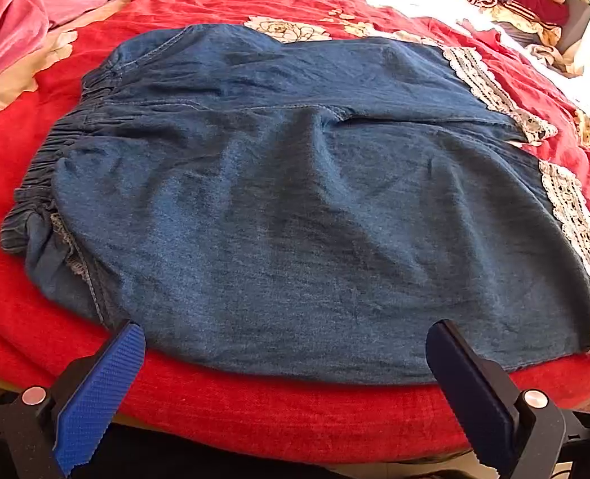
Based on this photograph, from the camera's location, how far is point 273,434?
16.2cm

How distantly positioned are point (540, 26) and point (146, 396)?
2.148 meters

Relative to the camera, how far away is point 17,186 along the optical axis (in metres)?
0.195

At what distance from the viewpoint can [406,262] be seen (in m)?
0.202

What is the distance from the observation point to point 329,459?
0.168m

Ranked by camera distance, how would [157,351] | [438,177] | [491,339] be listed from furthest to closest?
[438,177]
[491,339]
[157,351]

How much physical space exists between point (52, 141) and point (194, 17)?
0.288 meters

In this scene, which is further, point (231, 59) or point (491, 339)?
point (231, 59)

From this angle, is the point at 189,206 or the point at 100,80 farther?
the point at 100,80

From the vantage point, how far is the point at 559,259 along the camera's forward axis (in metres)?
0.213

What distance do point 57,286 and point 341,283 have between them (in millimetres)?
160

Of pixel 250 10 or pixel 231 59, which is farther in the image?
pixel 250 10

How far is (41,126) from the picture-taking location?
0.778 ft

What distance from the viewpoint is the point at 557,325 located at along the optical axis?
19.9 centimetres

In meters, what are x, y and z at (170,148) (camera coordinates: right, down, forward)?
(-0.081, -0.059, 0.210)

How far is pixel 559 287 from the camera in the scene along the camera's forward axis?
210mm

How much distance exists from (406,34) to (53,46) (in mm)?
503

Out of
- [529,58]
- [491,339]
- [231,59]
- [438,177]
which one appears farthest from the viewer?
[529,58]

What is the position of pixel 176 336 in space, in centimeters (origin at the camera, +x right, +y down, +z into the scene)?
(-5.7, 4.8, 15.7)

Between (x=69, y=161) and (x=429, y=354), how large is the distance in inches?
8.74

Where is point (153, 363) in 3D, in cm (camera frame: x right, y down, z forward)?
(-7.2, 6.4, 16.0)

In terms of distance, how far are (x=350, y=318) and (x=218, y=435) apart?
3.75 inches

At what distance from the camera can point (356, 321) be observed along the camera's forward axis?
0.182 metres
